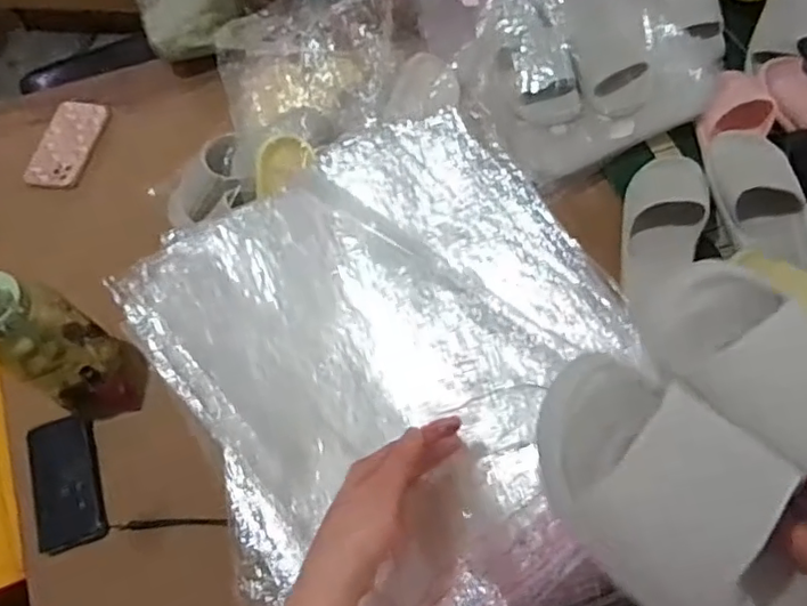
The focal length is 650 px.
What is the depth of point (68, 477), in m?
0.793
